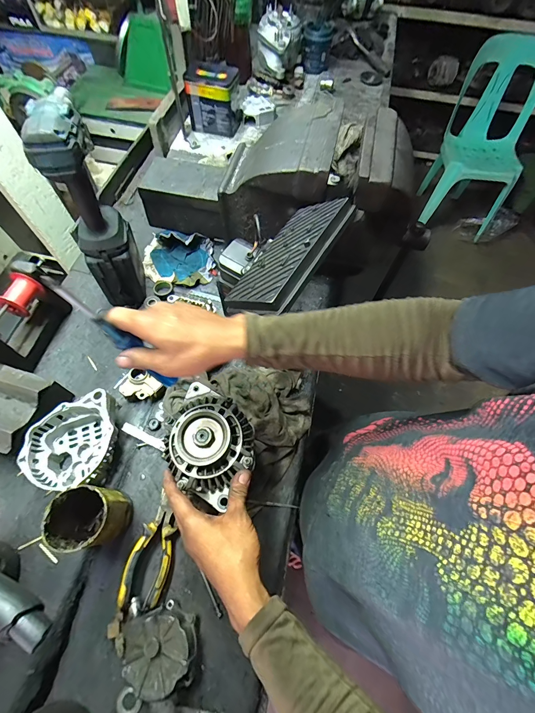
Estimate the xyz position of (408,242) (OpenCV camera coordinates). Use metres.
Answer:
(0.283, -0.229, 0.618)

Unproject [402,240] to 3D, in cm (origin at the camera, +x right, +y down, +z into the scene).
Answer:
(26.6, -22.9, 60.9)

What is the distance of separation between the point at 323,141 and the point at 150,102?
0.996m

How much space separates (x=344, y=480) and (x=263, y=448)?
0.603ft

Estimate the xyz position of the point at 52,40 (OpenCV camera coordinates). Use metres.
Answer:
(-0.873, -1.283, 1.250)

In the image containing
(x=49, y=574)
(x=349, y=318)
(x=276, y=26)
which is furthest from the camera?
(x=276, y=26)

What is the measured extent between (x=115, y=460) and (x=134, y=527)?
11.2 cm

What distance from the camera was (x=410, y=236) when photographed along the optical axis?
0.617 meters

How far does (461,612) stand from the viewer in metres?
0.187

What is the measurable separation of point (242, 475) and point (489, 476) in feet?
0.891

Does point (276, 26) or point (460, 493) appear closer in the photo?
point (460, 493)

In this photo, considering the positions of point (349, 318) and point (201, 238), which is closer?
point (349, 318)

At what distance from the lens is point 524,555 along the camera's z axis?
0.174m

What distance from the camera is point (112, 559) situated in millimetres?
461

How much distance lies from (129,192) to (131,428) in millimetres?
634

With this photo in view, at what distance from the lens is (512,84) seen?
6.095 feet

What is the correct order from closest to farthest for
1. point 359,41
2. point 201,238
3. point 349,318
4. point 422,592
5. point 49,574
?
point 422,592
point 349,318
point 49,574
point 201,238
point 359,41

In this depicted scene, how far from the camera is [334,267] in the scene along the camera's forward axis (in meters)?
0.677

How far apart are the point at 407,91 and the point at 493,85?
48.7 centimetres

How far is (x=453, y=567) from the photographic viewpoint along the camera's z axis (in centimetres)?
20.7

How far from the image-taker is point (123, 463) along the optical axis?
0.519 m

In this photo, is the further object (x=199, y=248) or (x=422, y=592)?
(x=199, y=248)

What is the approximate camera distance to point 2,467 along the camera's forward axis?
0.512 metres
